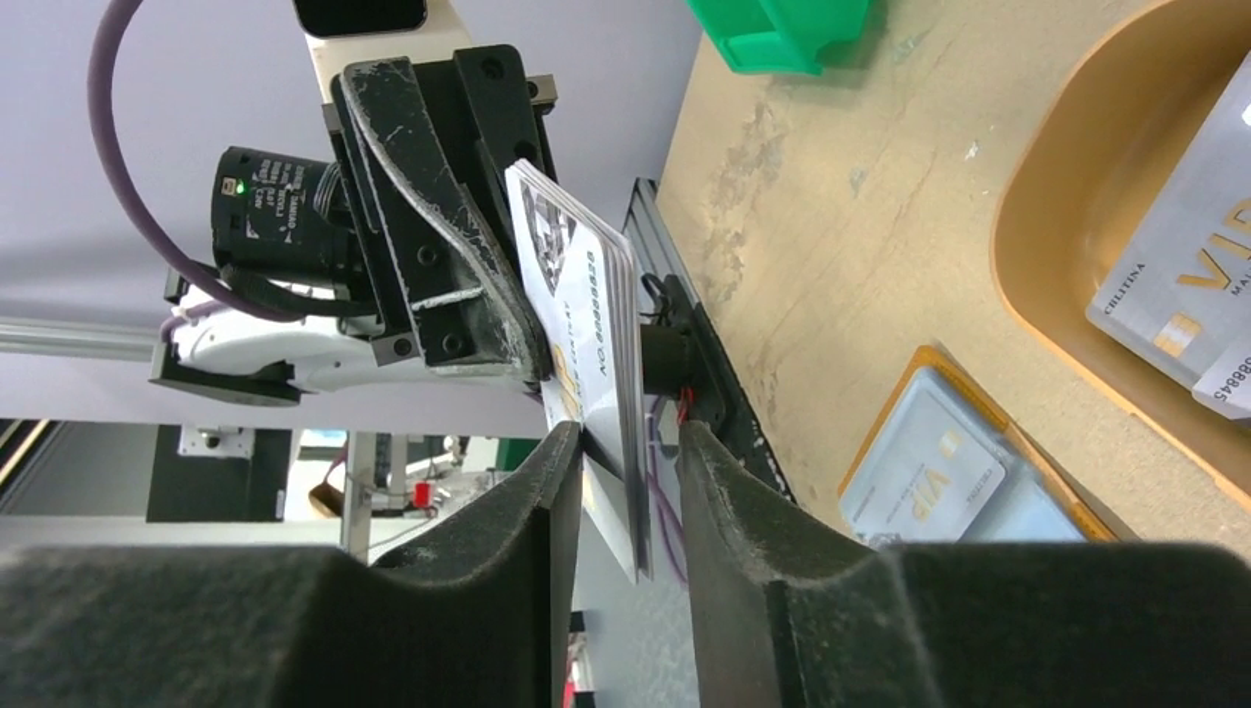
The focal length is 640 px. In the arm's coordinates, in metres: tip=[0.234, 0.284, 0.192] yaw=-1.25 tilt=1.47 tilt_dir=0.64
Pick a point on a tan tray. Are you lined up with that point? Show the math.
Tan tray: pixel (1148, 80)
Where the gripper would land if it went straight down: (1178, 469)
Offset right in the picture ≈ 0.039 m (as if seen from straight overhead; perspective puts the point's pixel left of the landing spot)
Offset up in the picture ≈ 0.112 m
Picture right, in the arm's axes = (cos(yaw), sin(yaw)) = (cos(-1.25), sin(-1.25)) = (0.315, -0.949)
Picture up, in the arm's axes = (-sin(yaw), cos(yaw)) = (0.949, 0.315)
Move = offset right · picture right + offset up · picture up = 0.039 · (0.315, -0.949) + 0.112 · (0.949, 0.315) = (0.119, -0.002) m
Goal = tip + move = (0.234, 0.284) + (0.119, -0.002) = (0.353, 0.282) m
Length of the move = √(0.119² + (-0.002)²) = 0.119 m
Lined up (within 0.02 m)? 0.119 ≥ 0.02, so no
